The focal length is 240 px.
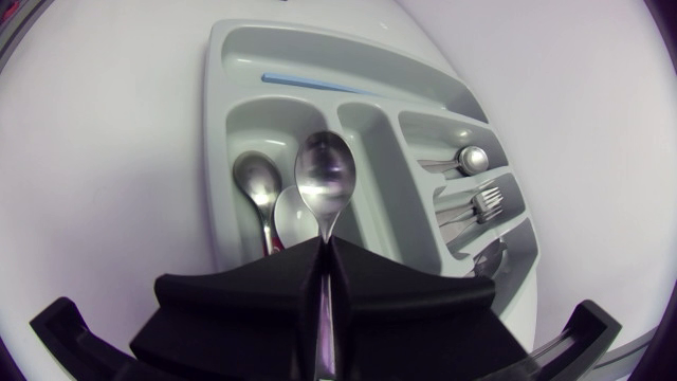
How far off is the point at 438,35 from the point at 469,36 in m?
0.11

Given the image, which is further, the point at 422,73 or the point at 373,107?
the point at 422,73

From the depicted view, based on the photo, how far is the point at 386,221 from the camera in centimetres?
16.1

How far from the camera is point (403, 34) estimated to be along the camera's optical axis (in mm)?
452

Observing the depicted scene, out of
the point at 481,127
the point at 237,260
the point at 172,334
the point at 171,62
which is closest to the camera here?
the point at 172,334

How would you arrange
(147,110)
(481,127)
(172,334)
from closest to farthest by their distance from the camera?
1. (172,334)
2. (147,110)
3. (481,127)

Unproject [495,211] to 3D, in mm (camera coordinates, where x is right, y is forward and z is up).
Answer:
(229, 270, -45)

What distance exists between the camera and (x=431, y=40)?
580 millimetres

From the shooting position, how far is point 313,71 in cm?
21.1

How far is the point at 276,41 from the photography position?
173mm

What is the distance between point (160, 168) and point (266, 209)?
0.07 metres

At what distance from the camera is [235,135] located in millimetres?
137

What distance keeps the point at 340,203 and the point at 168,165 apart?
0.332 ft

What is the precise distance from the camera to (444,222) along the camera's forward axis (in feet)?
0.68

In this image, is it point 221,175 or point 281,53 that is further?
point 281,53

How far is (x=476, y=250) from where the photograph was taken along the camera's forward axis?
191mm

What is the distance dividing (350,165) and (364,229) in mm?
35

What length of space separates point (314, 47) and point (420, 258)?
189 millimetres

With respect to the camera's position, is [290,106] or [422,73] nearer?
[290,106]

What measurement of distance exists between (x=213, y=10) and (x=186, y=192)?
21.0 centimetres

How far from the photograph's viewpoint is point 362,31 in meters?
0.34

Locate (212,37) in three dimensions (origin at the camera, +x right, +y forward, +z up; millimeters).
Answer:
(-81, 131, 97)

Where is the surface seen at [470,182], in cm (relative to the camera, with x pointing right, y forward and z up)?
(15.8, 23.6, -0.5)
